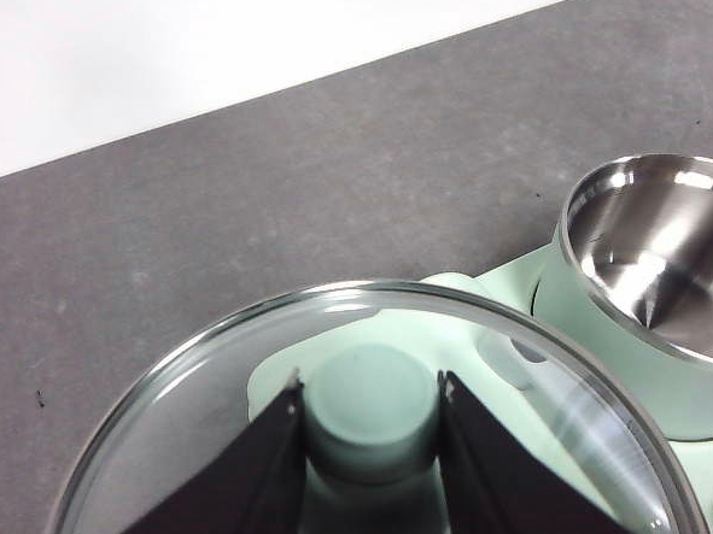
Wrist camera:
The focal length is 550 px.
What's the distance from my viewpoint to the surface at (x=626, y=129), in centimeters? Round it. About 59 centimeters from the camera.
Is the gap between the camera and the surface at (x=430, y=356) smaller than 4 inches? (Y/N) N
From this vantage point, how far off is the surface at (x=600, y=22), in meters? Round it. Looks like 0.73 meters.
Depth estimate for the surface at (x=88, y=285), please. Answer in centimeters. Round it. Estimated at 47 centimeters.
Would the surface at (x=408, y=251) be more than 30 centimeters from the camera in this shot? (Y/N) Y
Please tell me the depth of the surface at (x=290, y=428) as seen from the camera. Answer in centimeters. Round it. 10 centimeters, roughly.
